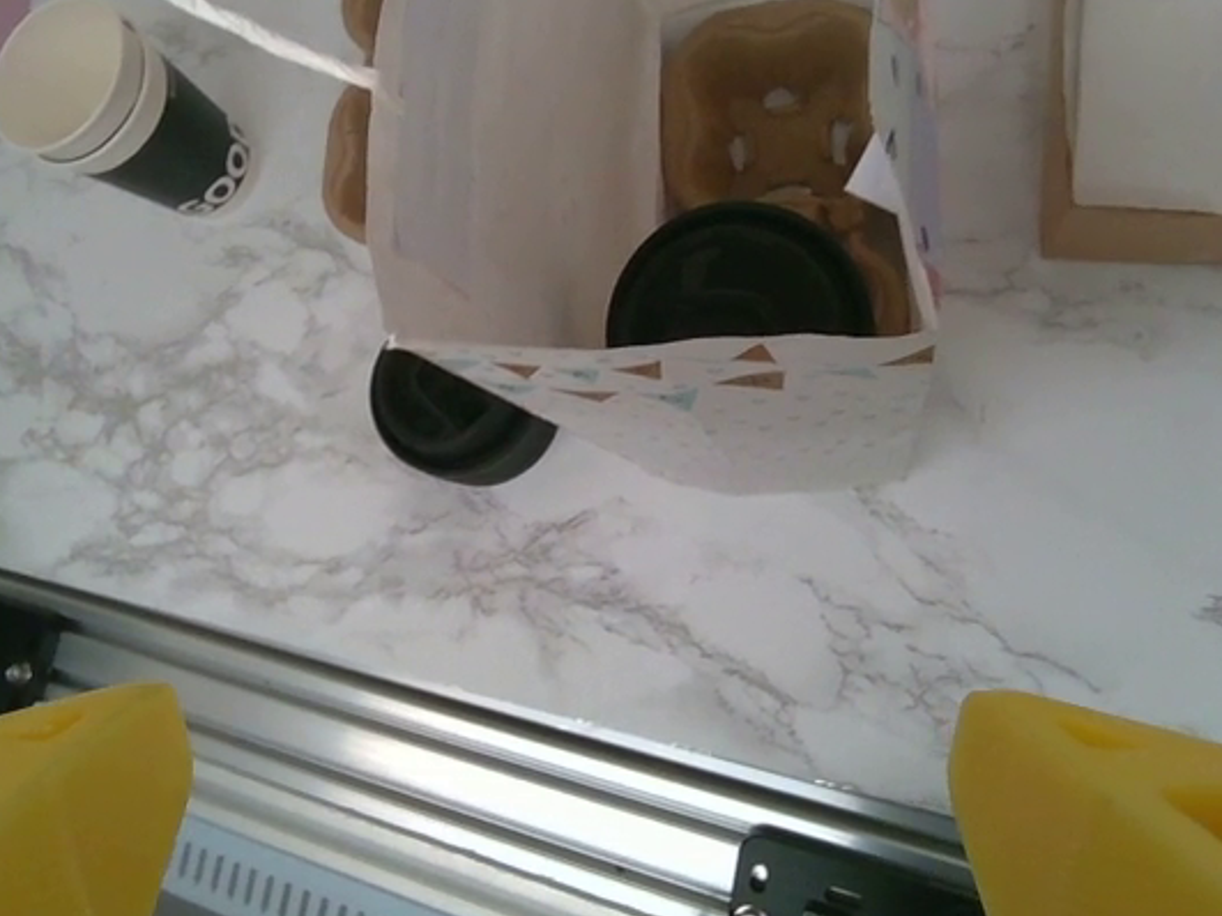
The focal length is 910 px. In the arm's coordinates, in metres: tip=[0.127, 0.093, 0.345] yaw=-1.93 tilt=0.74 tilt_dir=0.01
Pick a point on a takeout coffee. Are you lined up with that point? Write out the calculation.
Takeout coffee: at (737, 275)
Going straight down, the gripper lands at: (808, 642)
Gap right in the image ≈ -0.005 m
Gap up in the image ≈ 0.118 m
Image right, in the arm's axes = (cos(yaw), sin(yaw)) = (cos(-1.93), sin(-1.93)) = (-0.352, -0.936)
Image up, in the arm's axes = (-sin(yaw), cos(yaw)) = (0.936, -0.352)
Move = gap right × image right + gap up × image up = -0.005 × (-0.352, -0.936) + 0.118 × (0.936, -0.352) = (0.112, -0.037) m
New position = tip + move = (0.127, 0.093) + (0.112, -0.037) = (0.239, 0.056) m
Length of the move = √(0.112² + (-0.037)²) = 0.118 m
Lined up (within 0.02 m)? 0.118 ≥ 0.02, so no
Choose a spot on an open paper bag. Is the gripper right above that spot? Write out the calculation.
Open paper bag: at (521, 79)
Going straight down, the gripper lands at: (808, 642)
Gap right in the image ≈ -0.064 m
Gap up in the image ≈ 0.177 m
Image right, in the arm's axes = (cos(yaw), sin(yaw)) = (cos(-1.93), sin(-1.93)) = (-0.352, -0.936)
Image up, in the arm's axes = (-sin(yaw), cos(yaw)) = (0.936, -0.352)
Move = gap right × image right + gap up × image up = -0.064 × (-0.352, -0.936) + 0.177 × (0.936, -0.352) = (0.188, -0.002) m
New position = tip + move = (0.127, 0.093) + (0.188, -0.002) = (0.315, 0.091) m
Length of the move = √(0.188² + (-0.002)²) = 0.188 m
Lined up (within 0.02 m)? 0.188 ≥ 0.02, so no
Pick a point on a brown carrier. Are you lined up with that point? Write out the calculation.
Brown carrier: at (776, 109)
Going straight down, the gripper lands at: (808, 642)
Gap right in the image ≈ 0.000 m
Gap up in the image ≈ 0.258 m
Image right, in the arm's axes = (cos(yaw), sin(yaw)) = (cos(-1.93), sin(-1.93)) = (-0.352, -0.936)
Image up, in the arm's axes = (-sin(yaw), cos(yaw)) = (0.936, -0.352)
Move = gap right × image right + gap up × image up = 0.000 × (-0.352, -0.936) + 0.258 × (0.936, -0.352) = (0.241, -0.091) m
New position = tip + move = (0.127, 0.093) + (0.241, -0.091) = (0.368, 0.002) m
Length of the move = √(0.241² + (-0.091)²) = 0.258 m
Lined up (within 0.02 m)? 0.258 ≥ 0.02, so no
